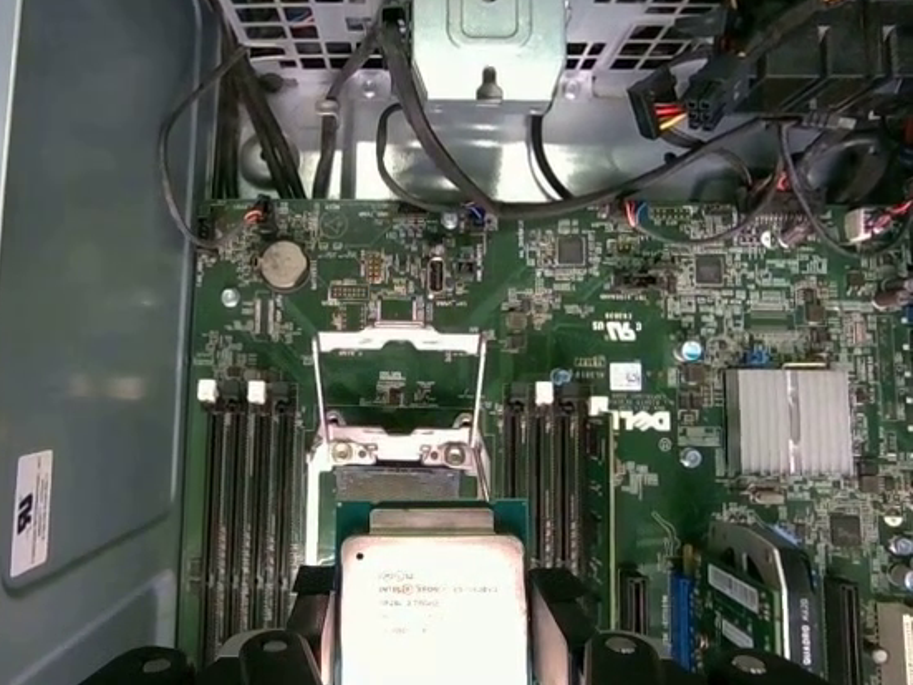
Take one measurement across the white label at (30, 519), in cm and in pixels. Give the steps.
Real span ≈ 3.1 cm
Edge pixels: (28, 572), (33, 454)
Span in pixels = sqrt((33 - 28)^2 + (572 - 454)^2) = 118 px
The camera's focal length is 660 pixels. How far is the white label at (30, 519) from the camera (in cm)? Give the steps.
Depth = focal length * real span / span in pixels = 660 * 3.1 / 118 = 17.3 cm
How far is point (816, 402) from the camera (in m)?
0.26
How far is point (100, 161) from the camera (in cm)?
20.2
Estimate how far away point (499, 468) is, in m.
0.27
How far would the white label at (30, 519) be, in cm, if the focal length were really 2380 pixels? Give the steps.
Depth = focal length * real span / span in pixels = 2380 * 3.1 / 118 = 62.5 cm
